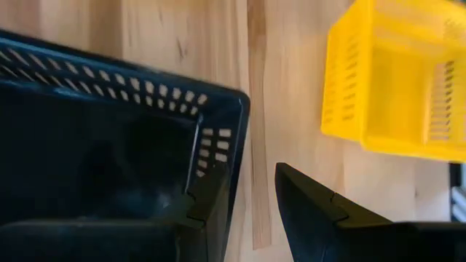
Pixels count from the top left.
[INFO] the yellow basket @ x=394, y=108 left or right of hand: right
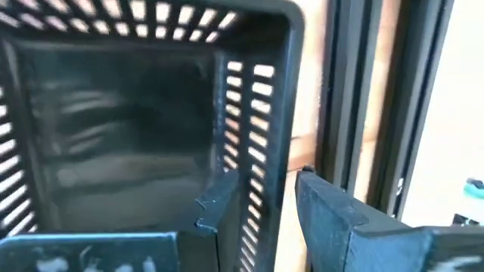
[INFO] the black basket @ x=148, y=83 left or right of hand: left
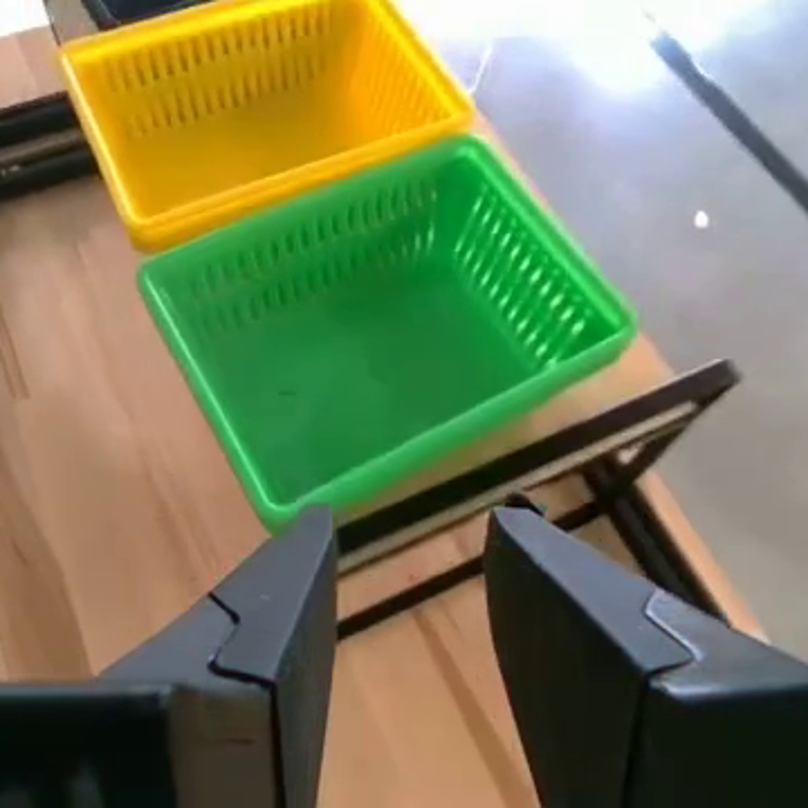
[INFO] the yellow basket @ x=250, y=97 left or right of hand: left
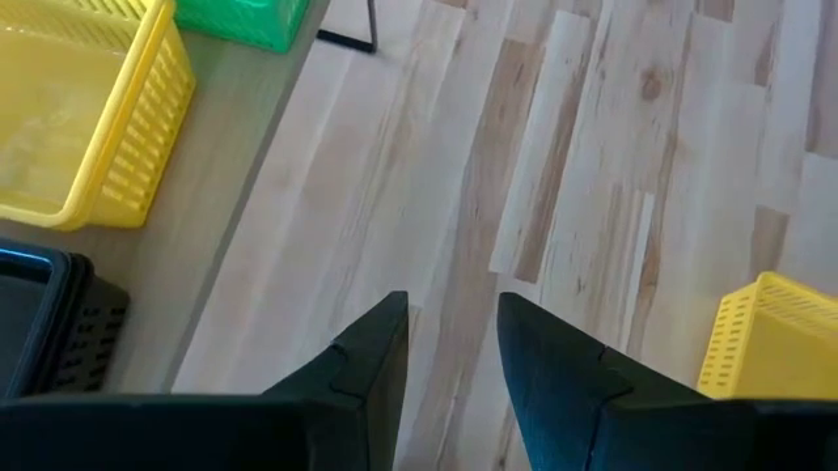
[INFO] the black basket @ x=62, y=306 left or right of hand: left
